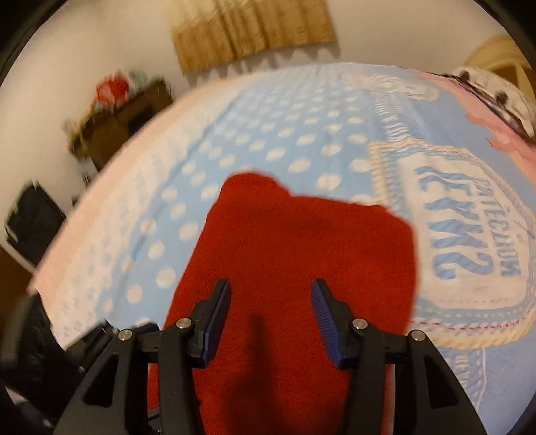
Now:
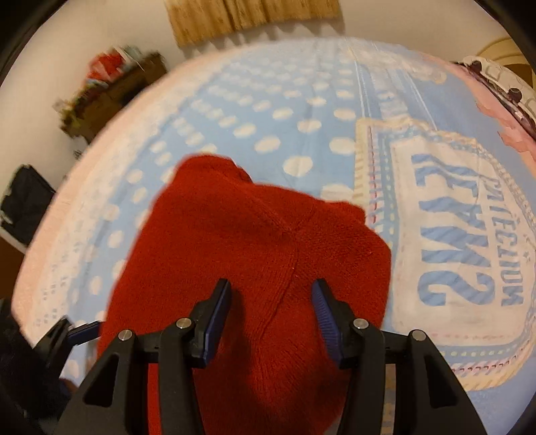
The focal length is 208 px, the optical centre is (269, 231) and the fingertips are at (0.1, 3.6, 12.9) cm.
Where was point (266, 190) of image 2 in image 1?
[304, 200]
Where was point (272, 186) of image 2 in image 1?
[310, 197]
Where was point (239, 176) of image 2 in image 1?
[282, 190]
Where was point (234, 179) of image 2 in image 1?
[277, 192]
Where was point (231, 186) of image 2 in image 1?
[274, 198]
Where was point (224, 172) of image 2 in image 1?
[268, 186]
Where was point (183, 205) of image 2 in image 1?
[233, 216]
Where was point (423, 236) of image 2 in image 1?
[430, 228]
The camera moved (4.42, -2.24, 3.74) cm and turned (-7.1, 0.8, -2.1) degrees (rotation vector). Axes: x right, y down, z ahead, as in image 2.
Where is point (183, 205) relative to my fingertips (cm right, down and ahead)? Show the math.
Match in image 1: (233, 216)
Lens distortion: too large to triangulate
Estimated depth ≈ 15.7 cm
Right of the camera ≈ -7.0 cm
Down from the camera ≈ -2.0 cm
From the fingertips = (right, down, depth) − fingertips = (-7.0, -2.0, 15.7) − (0.1, 3.6, 12.9) = (-7.1, -5.6, 2.8) cm
If I closed now, would that point be between the fingertips? no
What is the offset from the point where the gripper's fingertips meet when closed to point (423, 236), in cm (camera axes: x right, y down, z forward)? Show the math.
Match in image 1: (430, 228)
Lens distortion: noticeable, but triangulation still works here
Corrected for the turn = (430, 228) rotated by (7.1, -0.8, 2.1) degrees = (427, 208)
Parallax in y = 208 − 236 = -28 px
Pixels from centre = 208 − 231 = -23 px
Depth = (focal length × move down − pixels from centre × move ahead) ÷ parallax = (208 × (-2.24) − (-23) × 3.74) ÷ (-28) = (-465.92 − (-86.02)) ÷ (-28) = -379.9 ÷ (-28) = 13.6 cm
Right of the camera ≈ 12.6 cm
Down from the camera ≈ 0.4 cm
From the fingertips = (right, down, depth) − fingertips = (12.6, 0.4, 13.6) − (0.1, 3.6, 12.9) = (12.5, -3.2, 0.7) cm
If I closed now, would that point be between the fingertips? no
